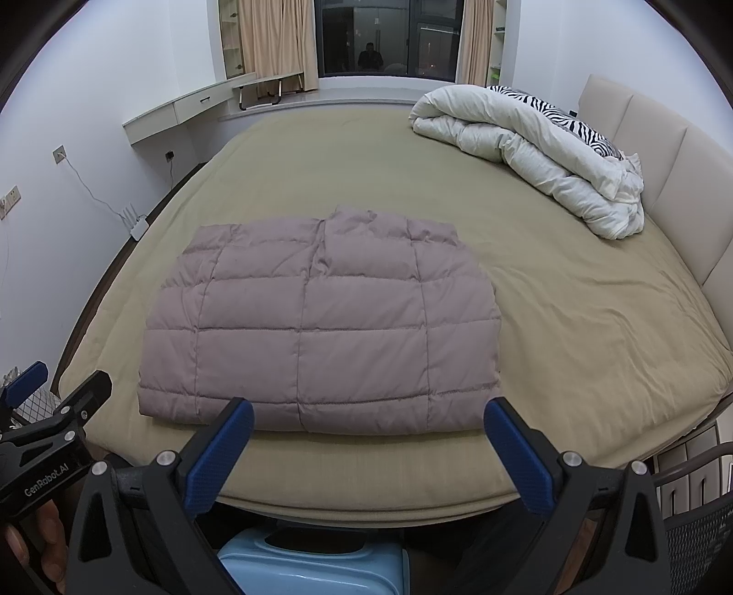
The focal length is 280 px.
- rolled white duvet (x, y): (550,151)
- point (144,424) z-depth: 26.6 centimeters
